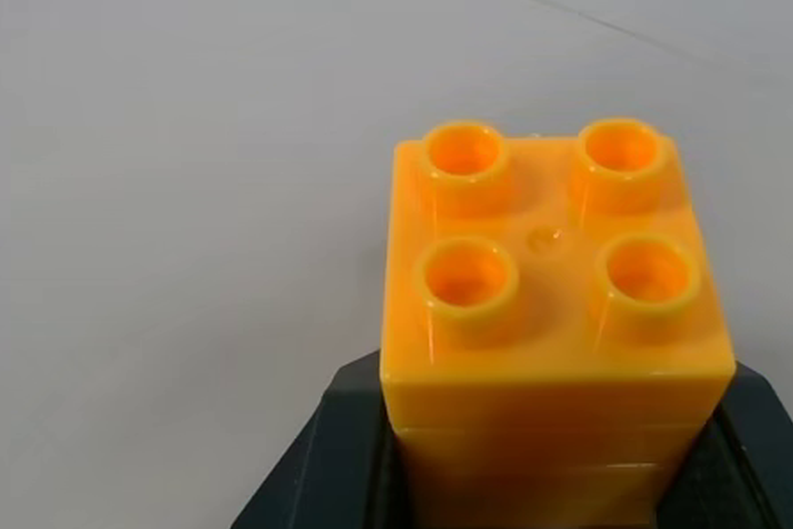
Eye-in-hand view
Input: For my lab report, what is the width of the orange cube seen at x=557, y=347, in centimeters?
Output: 3.3
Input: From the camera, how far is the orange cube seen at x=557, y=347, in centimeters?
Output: 6.6
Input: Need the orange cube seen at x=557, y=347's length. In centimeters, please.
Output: 4.7
